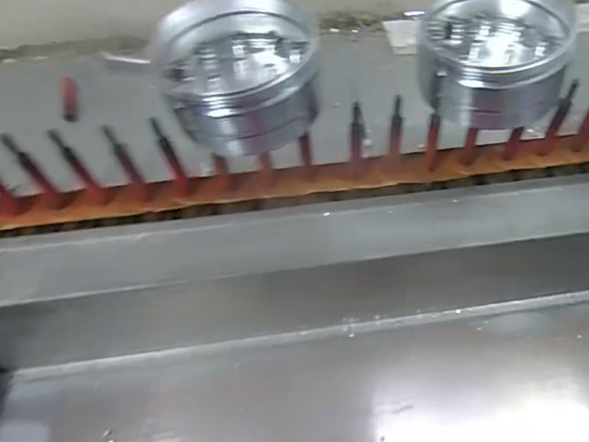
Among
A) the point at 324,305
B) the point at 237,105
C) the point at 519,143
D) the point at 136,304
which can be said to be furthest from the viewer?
the point at 324,305

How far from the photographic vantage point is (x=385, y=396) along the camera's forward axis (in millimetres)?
693

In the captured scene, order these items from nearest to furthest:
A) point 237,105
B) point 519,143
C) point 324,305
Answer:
point 237,105
point 519,143
point 324,305

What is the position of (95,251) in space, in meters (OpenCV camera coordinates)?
(-0.241, 0.036, 0.666)

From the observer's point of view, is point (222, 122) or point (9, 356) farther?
point (9, 356)

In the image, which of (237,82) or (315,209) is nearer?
(237,82)

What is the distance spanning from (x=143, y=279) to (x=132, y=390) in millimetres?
162

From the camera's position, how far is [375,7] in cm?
89.2

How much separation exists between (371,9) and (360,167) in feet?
1.340

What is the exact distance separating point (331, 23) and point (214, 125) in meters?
0.465

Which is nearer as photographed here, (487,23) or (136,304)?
(487,23)

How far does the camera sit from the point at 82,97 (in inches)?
32.71

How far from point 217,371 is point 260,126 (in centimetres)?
38.9

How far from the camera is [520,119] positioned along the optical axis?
0.520 m

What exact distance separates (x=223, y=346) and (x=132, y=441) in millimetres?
160

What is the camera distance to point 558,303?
2.416 ft

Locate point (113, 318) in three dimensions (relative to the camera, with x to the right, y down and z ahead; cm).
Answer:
(-24.3, 13.2, 74.2)

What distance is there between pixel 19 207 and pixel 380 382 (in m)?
0.523

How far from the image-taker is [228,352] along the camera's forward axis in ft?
2.489

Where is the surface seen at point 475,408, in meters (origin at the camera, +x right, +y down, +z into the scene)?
(0.248, 0.257, 0.663)

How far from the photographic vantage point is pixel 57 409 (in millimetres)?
742

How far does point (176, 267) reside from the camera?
0.723m

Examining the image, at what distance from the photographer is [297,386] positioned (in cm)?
73.1
